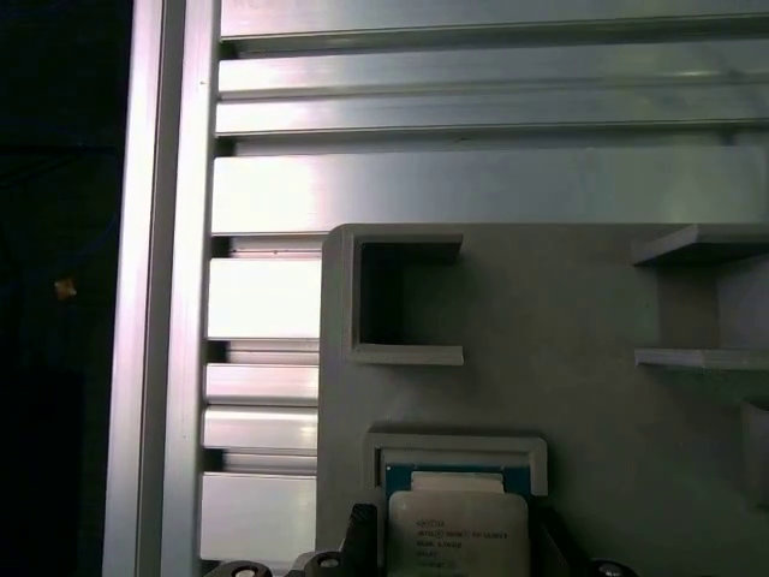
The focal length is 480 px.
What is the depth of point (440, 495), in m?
0.144
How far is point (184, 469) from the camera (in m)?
0.175
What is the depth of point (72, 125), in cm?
110.8
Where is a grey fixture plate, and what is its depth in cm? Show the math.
Pixel: (548, 309)
Edge pixels: (320, 400), (740, 400)
Apparent size = 740 - 320 = 420 px
Real size: about 14.0 cm
Distance from the camera = focal length * real size / apparent size = 480 * 14.0 / 420 = 16.0 cm
